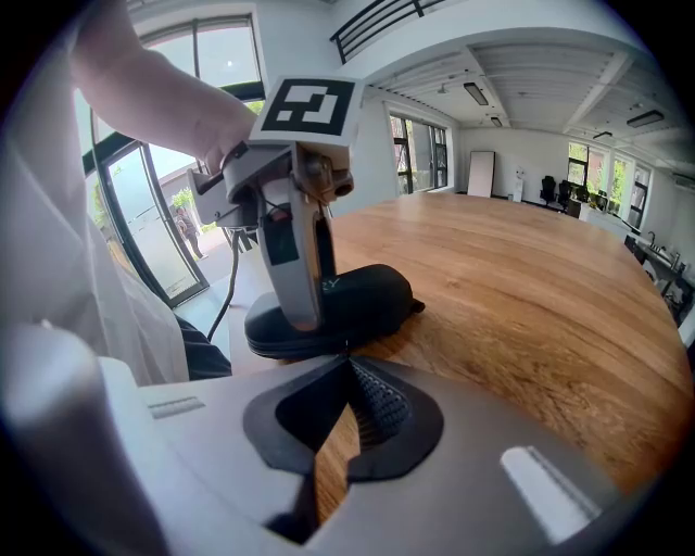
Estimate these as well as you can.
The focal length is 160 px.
Seen from the camera, the case @ (x=364, y=299) lies at a depth of 5.2 inches.
The surface at (x=433, y=225) sits 14.4 inches from the camera.
Measured from the camera, the surface at (x=419, y=200) is 24.5 inches away.
The surface at (x=379, y=128) lies at roughly 86.5 inches from the camera.
